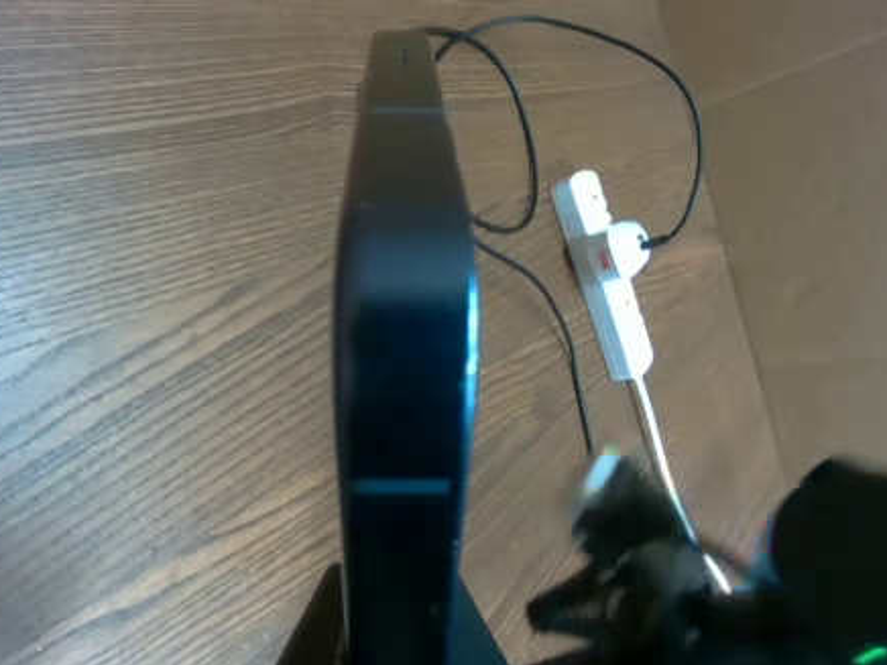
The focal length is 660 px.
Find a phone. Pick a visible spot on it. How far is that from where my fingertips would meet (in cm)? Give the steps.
Where the fingertips would meet: pixel (404, 601), depth ≈ 9.5 cm
Phone: pixel (409, 346), depth ≈ 5.2 cm
Ahead = object depth - fingertip depth = 5.2 - 9.5 = -4.3 cm
Right of the fingertips ≈ 0.1 cm
Down from the fingertips ≈ -3.5 cm
Total distance = sqrt(ahead^2 + right^2 + down^2) = sqrt((-4.3)^2 + 0.1^2 + (-3.5)^2) = 5.5 cm
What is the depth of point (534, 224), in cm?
60.6
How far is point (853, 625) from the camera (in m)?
0.19
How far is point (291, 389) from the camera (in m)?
0.40
